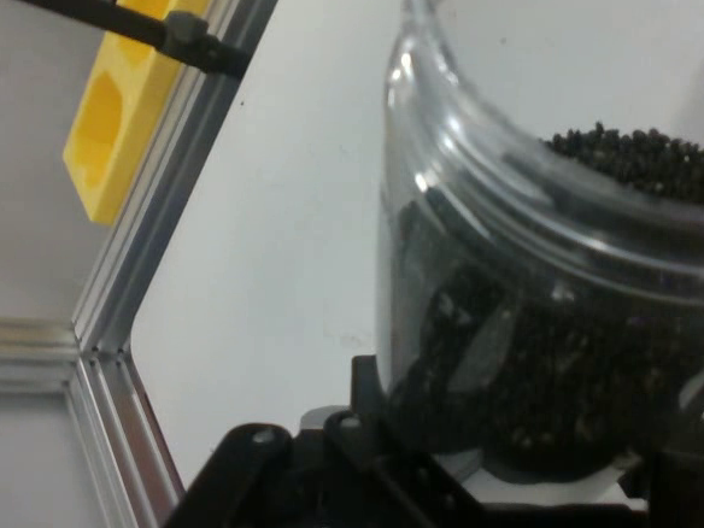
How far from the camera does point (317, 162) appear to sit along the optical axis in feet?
1.531

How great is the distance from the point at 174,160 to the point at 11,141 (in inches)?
21.51

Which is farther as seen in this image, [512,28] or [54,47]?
[54,47]

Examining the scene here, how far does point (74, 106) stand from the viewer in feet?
4.199

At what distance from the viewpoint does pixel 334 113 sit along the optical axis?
18.09 inches

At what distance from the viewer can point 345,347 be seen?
1.401ft

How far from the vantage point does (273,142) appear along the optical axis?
19.92 inches

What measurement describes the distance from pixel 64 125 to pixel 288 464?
1210mm

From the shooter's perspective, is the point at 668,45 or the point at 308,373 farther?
the point at 308,373

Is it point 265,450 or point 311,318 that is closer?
point 265,450

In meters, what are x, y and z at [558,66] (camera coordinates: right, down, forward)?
(0.095, -0.091, 0.337)

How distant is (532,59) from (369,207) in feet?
0.412

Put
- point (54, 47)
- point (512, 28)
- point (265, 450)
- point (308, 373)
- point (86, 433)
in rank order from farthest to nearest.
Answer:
point (54, 47) → point (86, 433) → point (308, 373) → point (512, 28) → point (265, 450)

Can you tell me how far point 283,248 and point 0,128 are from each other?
2.704ft

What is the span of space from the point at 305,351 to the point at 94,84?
475 mm

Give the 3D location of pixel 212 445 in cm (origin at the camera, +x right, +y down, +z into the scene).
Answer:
(-9.8, 12.8, 51.9)

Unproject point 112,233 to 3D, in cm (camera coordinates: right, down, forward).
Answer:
(-24.2, -3.1, 74.7)

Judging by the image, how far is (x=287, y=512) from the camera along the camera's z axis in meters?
0.128

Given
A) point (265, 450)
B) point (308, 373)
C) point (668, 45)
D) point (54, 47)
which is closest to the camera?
point (265, 450)

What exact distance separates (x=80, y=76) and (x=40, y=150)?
29.9 centimetres

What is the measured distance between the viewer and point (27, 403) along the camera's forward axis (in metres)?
0.749

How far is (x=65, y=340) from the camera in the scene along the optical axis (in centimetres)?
77.7

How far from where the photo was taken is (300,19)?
0.498m
